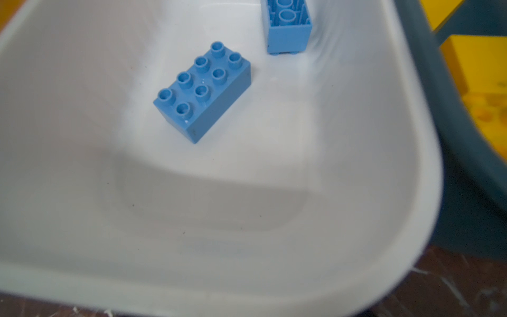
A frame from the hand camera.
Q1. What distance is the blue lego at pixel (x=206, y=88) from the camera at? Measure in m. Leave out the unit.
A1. 0.114

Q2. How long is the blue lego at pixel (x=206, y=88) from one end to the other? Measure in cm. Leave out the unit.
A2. 6.5

